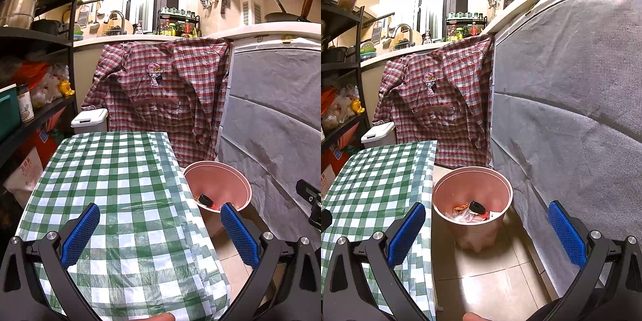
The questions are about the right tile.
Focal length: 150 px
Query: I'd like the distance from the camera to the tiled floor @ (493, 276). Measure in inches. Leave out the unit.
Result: 17.3
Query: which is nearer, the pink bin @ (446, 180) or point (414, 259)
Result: point (414, 259)
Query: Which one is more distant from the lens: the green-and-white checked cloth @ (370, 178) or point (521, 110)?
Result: green-and-white checked cloth @ (370, 178)
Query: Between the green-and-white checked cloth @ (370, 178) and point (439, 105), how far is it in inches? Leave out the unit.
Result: 21.4
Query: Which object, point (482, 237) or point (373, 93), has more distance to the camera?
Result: point (373, 93)
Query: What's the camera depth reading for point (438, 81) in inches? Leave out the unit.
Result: 28.7
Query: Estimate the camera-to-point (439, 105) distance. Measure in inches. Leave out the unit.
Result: 31.4
